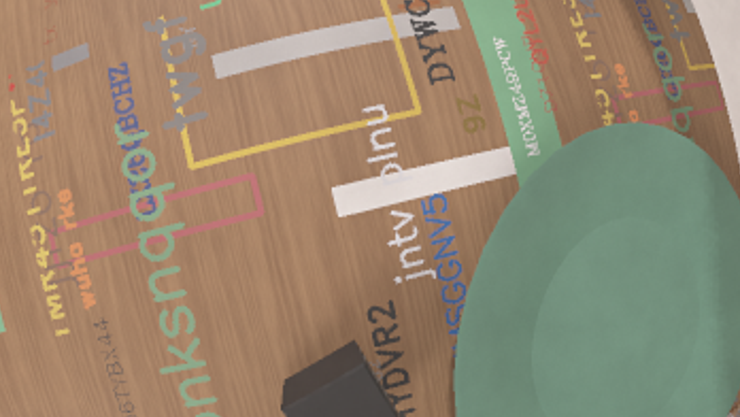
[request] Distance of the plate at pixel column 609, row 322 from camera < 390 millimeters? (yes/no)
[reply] Yes.
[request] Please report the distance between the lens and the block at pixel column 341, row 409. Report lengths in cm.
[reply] It's roughly 16 centimeters from the lens.
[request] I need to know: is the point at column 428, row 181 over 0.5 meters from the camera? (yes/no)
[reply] No.
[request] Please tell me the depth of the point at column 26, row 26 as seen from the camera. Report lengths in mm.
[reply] Roughly 184 millimeters.
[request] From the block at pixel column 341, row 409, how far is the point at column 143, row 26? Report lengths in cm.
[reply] Around 20 centimeters.
